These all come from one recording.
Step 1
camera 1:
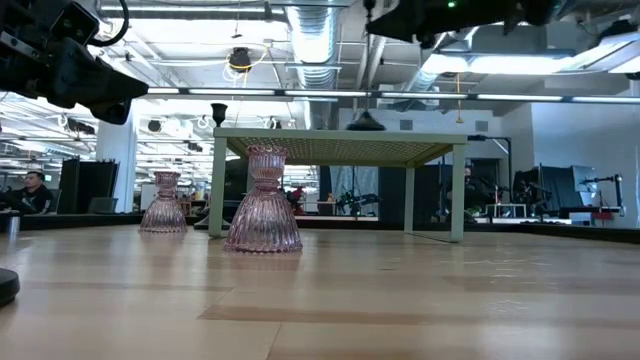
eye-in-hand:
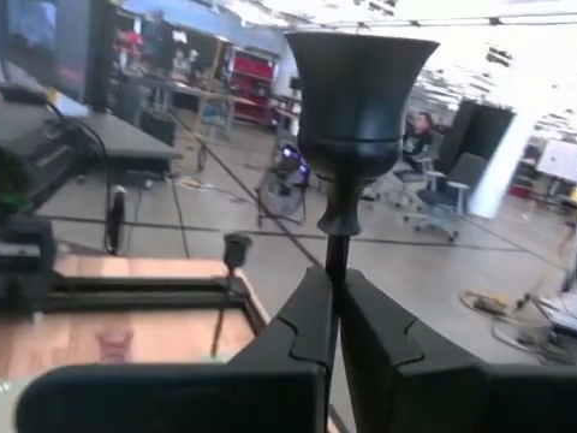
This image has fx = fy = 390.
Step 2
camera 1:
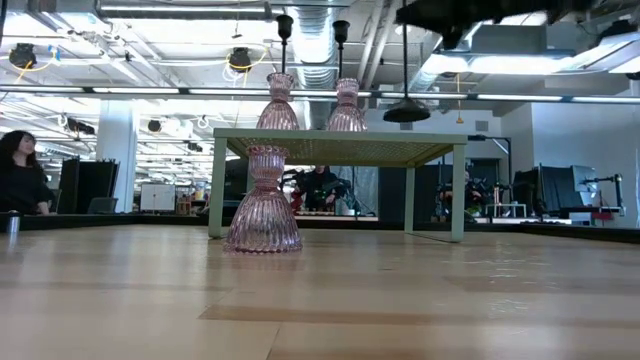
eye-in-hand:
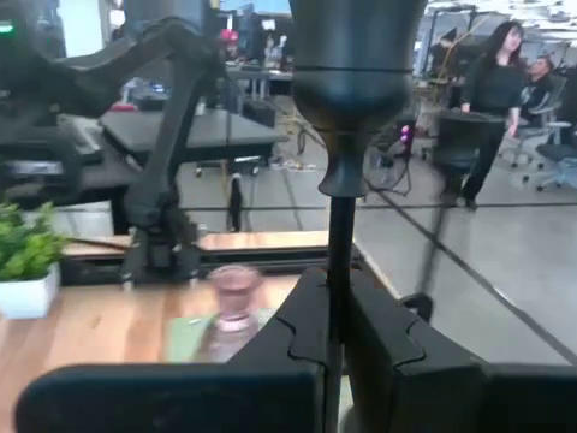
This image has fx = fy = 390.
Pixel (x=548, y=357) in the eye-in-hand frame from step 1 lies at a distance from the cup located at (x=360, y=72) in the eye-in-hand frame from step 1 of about 3.09 m.
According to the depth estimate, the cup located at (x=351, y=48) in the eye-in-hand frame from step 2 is 0.08 m from the camera.
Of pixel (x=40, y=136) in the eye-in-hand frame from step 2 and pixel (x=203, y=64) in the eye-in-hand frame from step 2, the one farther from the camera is pixel (x=203, y=64) in the eye-in-hand frame from step 2.
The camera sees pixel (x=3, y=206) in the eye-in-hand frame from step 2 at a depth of 0.53 m.
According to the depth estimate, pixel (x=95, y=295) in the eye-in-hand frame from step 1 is 0.61 m from the camera.
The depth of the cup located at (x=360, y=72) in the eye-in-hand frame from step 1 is 0.08 m.
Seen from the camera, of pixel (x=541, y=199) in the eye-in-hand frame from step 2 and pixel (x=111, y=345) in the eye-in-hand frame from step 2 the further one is pixel (x=541, y=199) in the eye-in-hand frame from step 2.
